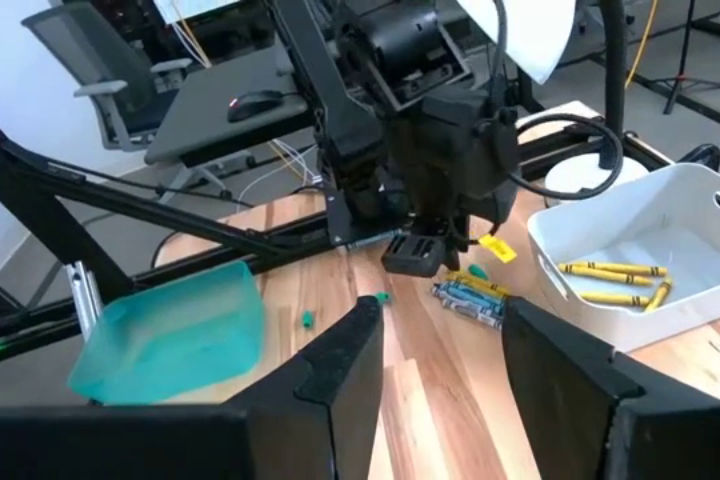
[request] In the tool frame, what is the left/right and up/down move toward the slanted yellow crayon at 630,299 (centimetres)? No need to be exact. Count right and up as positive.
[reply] 21, -15
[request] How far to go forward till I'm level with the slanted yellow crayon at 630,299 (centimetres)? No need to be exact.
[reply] 28
